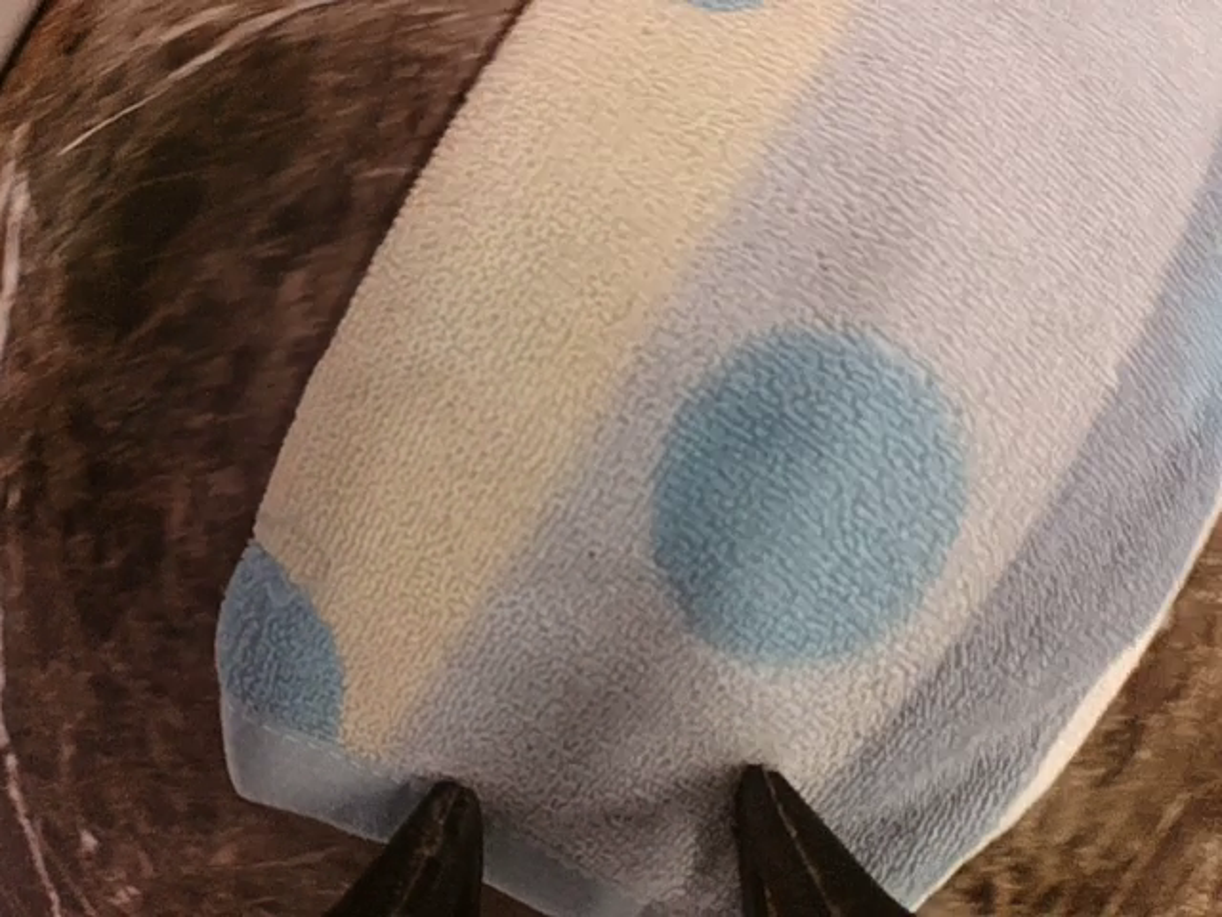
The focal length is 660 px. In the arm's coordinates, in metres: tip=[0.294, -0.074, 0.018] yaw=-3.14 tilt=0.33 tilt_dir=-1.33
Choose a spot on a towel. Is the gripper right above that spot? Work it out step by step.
Towel: at (760, 411)
Going straight down, the gripper lands at: (612, 795)
Gap right in the image ≈ 0.021 m
Gap up in the image ≈ 0.060 m
Image right, in the arm's axes = (cos(yaw), sin(yaw)) = (cos(-3.14), sin(-3.14)) = (-1.000, -0.002)
Image up, in the arm's axes = (-sin(yaw), cos(yaw)) = (0.002, -1.000)
Move = gap right × image right + gap up × image up = 0.021 × (-1.000, -0.002) + 0.060 × (0.002, -1.000) = (-0.021, -0.060) m
Target = tip + move = (0.294, -0.074) + (-0.021, -0.060) = (0.273, -0.134) m
Distance to move = √((-0.021)² + (-0.060)²) = 0.064 m
Lined up (within 0.02 m)? 0.064 ≥ 0.02, so no
